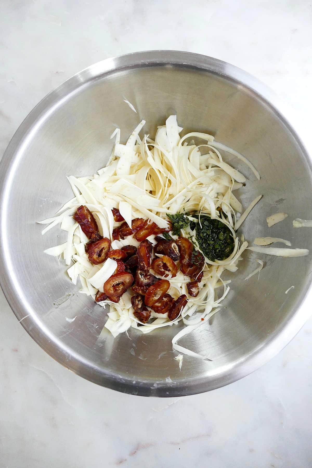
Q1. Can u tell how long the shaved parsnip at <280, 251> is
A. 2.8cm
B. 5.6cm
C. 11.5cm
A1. B. 5.6cm

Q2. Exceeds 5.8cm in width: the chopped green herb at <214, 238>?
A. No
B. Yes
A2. A. No

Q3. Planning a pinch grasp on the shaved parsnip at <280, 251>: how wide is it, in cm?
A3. 0.7cm

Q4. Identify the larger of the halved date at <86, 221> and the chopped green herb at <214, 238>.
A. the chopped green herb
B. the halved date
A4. A. the chopped green herb

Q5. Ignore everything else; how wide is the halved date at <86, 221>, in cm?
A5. 1.6cm

